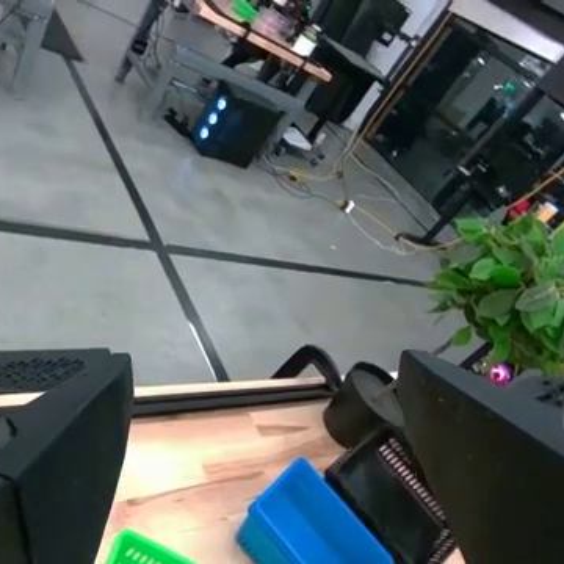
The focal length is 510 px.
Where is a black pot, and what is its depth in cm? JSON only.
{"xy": [362, 406], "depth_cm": 73.5}
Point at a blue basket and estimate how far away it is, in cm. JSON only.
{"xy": [303, 530], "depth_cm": 60.8}
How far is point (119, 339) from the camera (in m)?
1.841
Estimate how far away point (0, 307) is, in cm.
164.2
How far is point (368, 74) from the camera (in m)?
4.156
